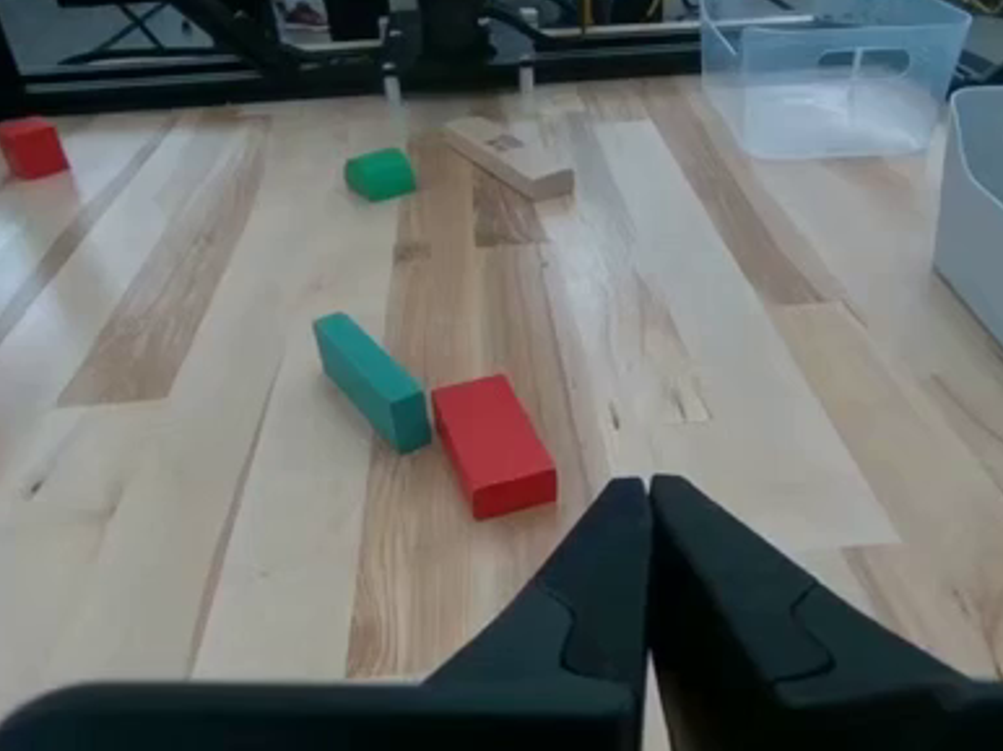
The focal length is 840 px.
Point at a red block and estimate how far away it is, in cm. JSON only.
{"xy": [500, 458], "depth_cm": 29.0}
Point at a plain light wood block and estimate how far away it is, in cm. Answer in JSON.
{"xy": [523, 167], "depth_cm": 51.9}
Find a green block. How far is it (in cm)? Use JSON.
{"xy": [375, 380], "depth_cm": 31.5}
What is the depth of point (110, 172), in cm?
55.8
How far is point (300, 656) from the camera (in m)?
0.242
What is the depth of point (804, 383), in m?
0.346
